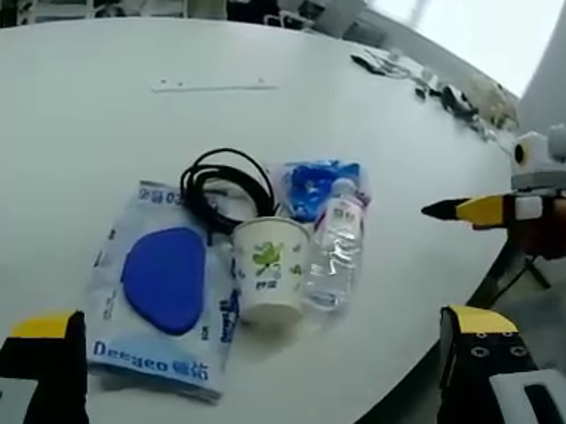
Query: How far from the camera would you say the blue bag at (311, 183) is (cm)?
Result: The range from the camera to the blue bag at (311, 183) is 40.6 centimeters.
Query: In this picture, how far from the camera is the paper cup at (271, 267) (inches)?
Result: The estimated depth of the paper cup at (271, 267) from the camera is 9.8 inches.
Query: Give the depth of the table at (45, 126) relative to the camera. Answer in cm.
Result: The table at (45, 126) lies at roughly 38.9 centimeters from the camera.
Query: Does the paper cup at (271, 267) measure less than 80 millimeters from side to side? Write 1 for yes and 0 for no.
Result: 1
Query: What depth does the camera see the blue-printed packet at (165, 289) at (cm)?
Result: The distance between the lens and the blue-printed packet at (165, 289) is 25.3 centimeters.
